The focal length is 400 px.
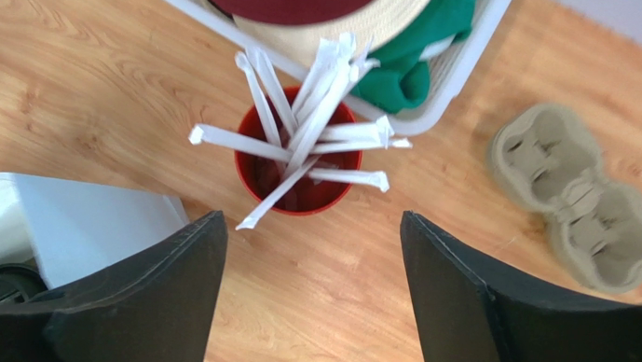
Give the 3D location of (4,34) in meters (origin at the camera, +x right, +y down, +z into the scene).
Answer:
(-0.382, -0.176, 0.471)

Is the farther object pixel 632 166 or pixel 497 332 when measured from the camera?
pixel 632 166

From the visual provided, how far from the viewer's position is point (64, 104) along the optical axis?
1.537 ft

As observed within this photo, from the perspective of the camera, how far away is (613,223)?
17.93 inches

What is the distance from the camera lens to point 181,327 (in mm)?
100

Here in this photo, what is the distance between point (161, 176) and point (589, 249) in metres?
0.502

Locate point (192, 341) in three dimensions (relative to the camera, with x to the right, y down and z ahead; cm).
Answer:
(-3.5, 4.3, 10.8)

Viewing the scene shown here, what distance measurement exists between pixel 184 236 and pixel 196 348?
31 mm

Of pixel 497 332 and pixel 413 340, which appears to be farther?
pixel 413 340

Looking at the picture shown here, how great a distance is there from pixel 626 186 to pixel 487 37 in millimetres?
221

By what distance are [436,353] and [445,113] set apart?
42.2cm

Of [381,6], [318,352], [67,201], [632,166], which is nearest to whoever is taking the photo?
[67,201]

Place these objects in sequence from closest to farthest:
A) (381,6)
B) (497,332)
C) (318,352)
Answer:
(497,332)
(381,6)
(318,352)

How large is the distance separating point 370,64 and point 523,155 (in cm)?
27.9

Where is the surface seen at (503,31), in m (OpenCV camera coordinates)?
(0.230, -0.188, 0.501)

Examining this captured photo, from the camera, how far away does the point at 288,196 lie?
1.251 feet

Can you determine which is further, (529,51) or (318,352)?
(529,51)

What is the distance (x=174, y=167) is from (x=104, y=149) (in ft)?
0.279

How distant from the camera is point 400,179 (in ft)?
1.580

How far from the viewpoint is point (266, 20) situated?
0.364 m

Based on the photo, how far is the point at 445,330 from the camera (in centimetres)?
9.9

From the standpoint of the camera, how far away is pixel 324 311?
1.531 ft

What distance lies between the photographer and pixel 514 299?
0.069 meters
